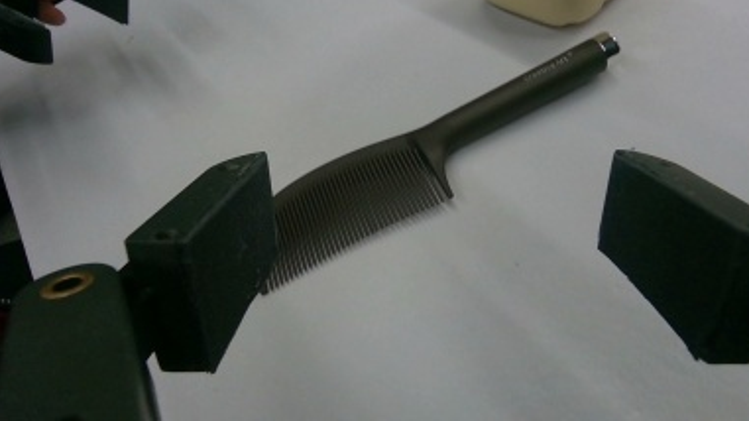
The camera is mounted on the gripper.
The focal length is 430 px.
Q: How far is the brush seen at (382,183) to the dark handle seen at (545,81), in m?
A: about 0.099 metres
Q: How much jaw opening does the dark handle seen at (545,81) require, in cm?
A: about 1.7 centimetres
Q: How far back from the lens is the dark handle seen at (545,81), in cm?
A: about 21.9 centimetres
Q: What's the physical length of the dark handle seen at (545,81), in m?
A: about 0.111 metres
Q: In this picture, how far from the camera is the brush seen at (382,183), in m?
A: about 0.216 metres
